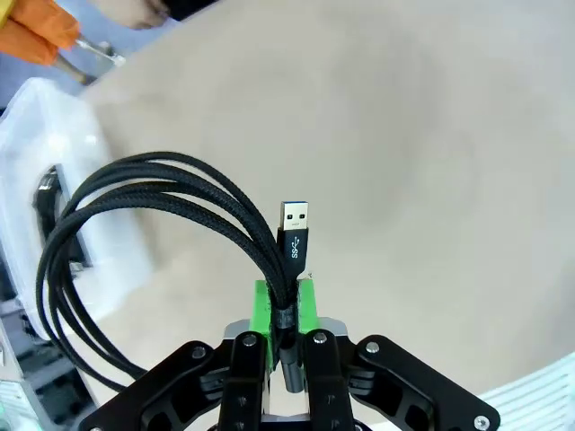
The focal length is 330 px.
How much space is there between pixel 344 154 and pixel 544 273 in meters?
0.282

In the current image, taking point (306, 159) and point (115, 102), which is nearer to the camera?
point (306, 159)

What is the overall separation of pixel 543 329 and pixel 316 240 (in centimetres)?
31.4

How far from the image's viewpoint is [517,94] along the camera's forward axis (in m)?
0.288

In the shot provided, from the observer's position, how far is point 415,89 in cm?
31.8

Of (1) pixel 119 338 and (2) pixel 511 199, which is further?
(1) pixel 119 338

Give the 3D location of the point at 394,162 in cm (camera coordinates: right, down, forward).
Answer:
(11.5, -6.3, 33.3)

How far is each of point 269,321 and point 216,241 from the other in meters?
0.283

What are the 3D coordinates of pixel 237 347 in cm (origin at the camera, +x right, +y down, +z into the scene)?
(-1.7, 4.2, 10.3)

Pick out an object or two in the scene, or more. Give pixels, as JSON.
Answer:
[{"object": "braided cable", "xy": [135, 203]}]

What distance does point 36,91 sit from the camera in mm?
320

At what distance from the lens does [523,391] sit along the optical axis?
0.312 metres

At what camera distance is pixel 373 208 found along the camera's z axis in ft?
1.129

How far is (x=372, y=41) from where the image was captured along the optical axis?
32.2 centimetres

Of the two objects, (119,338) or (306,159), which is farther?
(119,338)

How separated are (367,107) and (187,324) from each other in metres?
0.357

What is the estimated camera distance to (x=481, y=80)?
11.72 inches

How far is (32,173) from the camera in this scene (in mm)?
445
